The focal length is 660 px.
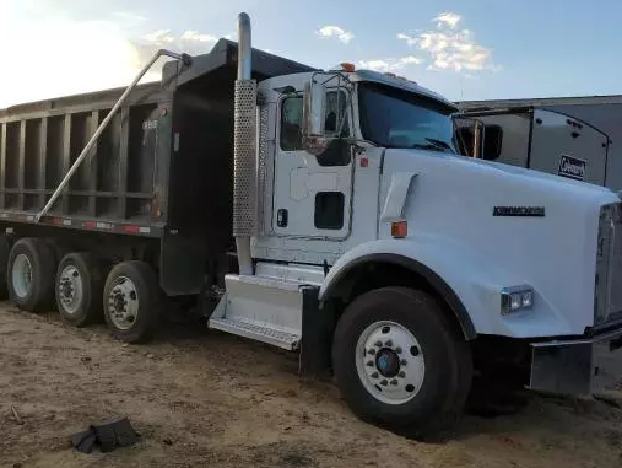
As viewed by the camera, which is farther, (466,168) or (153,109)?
(153,109)

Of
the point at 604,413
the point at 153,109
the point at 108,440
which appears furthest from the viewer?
the point at 153,109

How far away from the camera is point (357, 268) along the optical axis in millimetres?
5185

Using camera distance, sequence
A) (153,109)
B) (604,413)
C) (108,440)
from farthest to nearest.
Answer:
(153,109), (604,413), (108,440)

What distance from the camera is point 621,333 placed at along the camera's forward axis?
477cm

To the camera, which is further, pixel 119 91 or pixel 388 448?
pixel 119 91

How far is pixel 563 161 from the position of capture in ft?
33.9

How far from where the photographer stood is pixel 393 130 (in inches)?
218

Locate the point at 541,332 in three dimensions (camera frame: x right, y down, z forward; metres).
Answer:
(1.53, 0.65, 4.42)

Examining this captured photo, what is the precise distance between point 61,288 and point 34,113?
2511 millimetres

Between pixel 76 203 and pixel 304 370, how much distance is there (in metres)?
4.35

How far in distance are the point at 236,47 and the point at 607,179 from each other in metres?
8.77

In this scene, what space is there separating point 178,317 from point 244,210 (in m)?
2.53

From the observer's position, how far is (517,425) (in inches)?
206

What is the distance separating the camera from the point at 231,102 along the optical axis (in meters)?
7.29

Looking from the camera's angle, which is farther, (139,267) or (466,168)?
(139,267)

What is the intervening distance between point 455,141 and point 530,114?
4117 millimetres

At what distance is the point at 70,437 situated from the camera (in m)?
4.36

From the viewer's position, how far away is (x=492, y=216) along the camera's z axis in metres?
4.69

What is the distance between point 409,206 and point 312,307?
3.73 feet

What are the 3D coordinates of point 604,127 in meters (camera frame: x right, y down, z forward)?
(5.59, -2.04, 12.59)

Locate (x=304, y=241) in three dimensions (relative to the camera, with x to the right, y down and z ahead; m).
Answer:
(-0.06, 0.06, 5.84)

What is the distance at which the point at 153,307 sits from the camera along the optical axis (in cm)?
720
